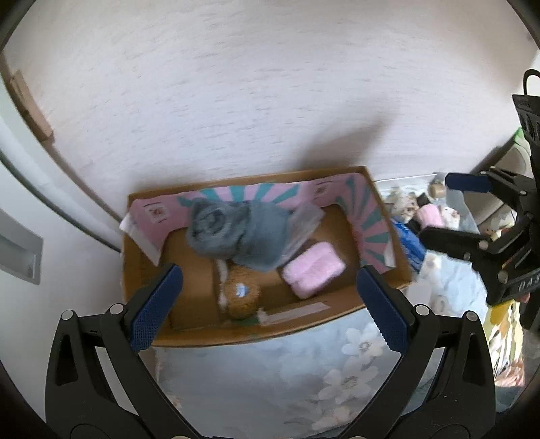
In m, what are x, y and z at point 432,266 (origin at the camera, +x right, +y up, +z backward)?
(0.327, -0.090, -0.314)

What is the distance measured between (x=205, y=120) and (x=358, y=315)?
0.33m

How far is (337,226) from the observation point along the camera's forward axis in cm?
33.1

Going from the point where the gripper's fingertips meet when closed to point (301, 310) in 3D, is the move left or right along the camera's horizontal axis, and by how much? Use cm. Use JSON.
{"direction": "right", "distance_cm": 3.8}

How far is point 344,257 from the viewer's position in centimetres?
30.8

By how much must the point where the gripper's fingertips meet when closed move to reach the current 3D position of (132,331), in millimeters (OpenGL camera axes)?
(-51, -6, 74)

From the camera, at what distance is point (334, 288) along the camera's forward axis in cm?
28.5

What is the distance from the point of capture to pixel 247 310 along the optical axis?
0.783ft

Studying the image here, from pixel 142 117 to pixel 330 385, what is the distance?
1.321 feet

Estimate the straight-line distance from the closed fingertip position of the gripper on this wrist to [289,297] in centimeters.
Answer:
16.5

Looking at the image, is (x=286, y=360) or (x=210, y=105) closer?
(x=210, y=105)

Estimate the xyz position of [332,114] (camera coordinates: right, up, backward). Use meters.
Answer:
(0.069, 0.116, -0.198)

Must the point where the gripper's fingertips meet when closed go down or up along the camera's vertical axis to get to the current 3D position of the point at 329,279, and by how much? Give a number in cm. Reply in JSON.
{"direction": "down", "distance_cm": 4.5}

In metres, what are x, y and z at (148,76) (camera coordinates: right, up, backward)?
(-0.089, 0.107, -0.105)

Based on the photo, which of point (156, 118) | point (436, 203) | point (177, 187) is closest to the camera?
point (156, 118)

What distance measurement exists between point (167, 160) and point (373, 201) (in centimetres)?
26.5

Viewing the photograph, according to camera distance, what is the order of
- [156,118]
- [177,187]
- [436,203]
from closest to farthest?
1. [156,118]
2. [177,187]
3. [436,203]

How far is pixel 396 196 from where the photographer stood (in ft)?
1.24

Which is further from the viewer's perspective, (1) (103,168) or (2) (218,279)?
(2) (218,279)

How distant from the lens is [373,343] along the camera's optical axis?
0.847ft

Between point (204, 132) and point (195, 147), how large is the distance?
0.78 inches

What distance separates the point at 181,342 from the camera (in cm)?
16.5

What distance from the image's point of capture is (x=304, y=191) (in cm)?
27.3

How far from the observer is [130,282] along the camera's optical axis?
0.19 m

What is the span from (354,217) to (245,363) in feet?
0.91

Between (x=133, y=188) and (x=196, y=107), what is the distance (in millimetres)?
127

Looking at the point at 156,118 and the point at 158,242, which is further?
the point at 158,242
